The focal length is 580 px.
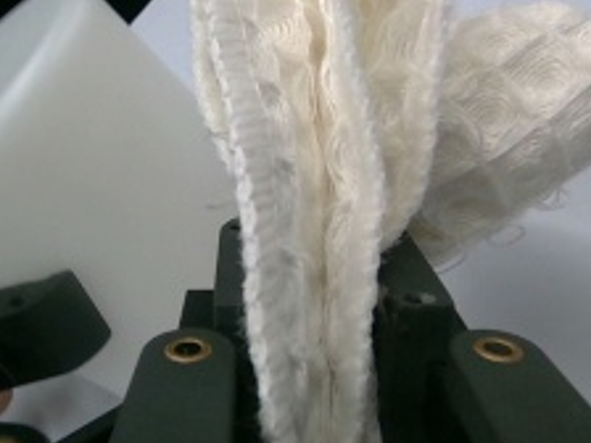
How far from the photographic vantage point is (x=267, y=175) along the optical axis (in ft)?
0.245

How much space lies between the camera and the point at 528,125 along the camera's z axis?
0.330 feet

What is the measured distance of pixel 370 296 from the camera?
0.075 meters

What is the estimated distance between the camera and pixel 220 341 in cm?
7.3

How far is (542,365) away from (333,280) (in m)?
0.027

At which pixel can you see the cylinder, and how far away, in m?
(46, 164), 0.140 m

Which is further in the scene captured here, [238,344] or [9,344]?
[9,344]

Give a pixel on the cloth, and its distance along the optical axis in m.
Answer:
(325, 151), 0.080 m

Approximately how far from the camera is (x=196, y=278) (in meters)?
0.168

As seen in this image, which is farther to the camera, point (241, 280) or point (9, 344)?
point (9, 344)

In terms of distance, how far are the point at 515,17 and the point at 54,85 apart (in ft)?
0.340

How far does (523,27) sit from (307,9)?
0.167ft

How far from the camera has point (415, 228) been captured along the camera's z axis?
10.9 cm

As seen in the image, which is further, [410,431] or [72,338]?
[72,338]

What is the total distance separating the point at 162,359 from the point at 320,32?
0.162ft

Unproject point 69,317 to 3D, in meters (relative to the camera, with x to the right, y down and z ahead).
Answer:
(-0.061, 0.026, 0.150)

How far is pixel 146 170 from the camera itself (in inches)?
6.09

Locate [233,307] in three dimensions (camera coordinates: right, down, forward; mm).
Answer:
(-9, 12, 79)

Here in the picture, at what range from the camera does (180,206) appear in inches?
6.36
